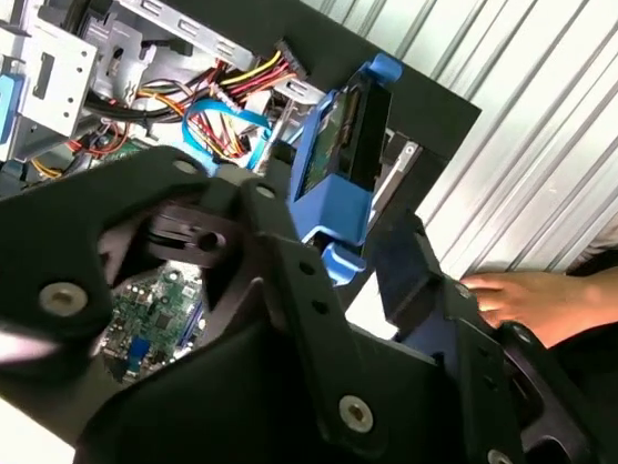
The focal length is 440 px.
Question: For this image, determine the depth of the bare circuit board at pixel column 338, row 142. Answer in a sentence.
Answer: From where the picture was taken, the bare circuit board at pixel column 338, row 142 is about 209 millimeters away.

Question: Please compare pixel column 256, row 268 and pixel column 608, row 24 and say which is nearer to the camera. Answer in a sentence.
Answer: Of the two, pixel column 256, row 268 and pixel column 608, row 24, the one nearest the camera is pixel column 256, row 268.

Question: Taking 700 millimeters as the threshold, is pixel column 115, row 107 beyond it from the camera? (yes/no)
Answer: no

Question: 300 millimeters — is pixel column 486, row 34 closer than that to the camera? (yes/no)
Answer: no

